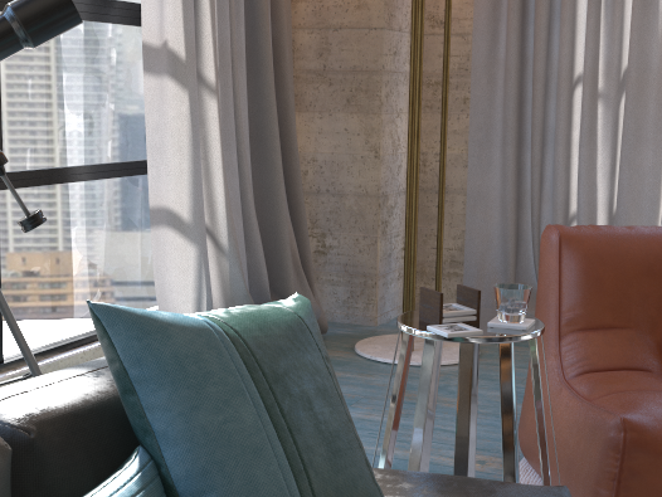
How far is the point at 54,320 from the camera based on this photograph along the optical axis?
416 cm

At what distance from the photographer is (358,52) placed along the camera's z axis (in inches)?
213

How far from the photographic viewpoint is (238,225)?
473cm

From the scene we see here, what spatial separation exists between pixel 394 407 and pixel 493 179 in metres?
3.04

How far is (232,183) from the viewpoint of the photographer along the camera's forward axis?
185 inches

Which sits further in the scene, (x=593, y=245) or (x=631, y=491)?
(x=593, y=245)

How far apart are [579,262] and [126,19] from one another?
2107 millimetres

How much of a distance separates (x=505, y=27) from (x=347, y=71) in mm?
802

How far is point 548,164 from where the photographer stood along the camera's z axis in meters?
5.45

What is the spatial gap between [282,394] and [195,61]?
2.84m

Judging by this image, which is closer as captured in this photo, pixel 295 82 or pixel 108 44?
pixel 108 44

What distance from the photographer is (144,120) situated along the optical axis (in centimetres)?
460

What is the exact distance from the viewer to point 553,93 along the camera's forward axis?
5.42m

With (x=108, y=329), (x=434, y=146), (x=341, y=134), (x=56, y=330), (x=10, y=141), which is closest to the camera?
(x=108, y=329)

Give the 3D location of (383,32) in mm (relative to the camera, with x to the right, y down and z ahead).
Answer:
(249, -1029, 5341)

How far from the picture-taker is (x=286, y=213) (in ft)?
16.1

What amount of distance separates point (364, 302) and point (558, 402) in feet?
7.88

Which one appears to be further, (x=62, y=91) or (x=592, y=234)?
(x=62, y=91)

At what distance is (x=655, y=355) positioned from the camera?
3.31 meters

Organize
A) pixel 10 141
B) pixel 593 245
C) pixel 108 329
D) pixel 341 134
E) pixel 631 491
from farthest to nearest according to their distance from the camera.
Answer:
pixel 341 134, pixel 10 141, pixel 593 245, pixel 631 491, pixel 108 329

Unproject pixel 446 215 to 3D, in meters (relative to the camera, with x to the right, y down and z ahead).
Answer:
(0.61, -0.17, 5.87)

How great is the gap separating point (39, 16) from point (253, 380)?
1.29 m

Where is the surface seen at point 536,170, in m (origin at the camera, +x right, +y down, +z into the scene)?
(0.99, -0.38, 5.37)
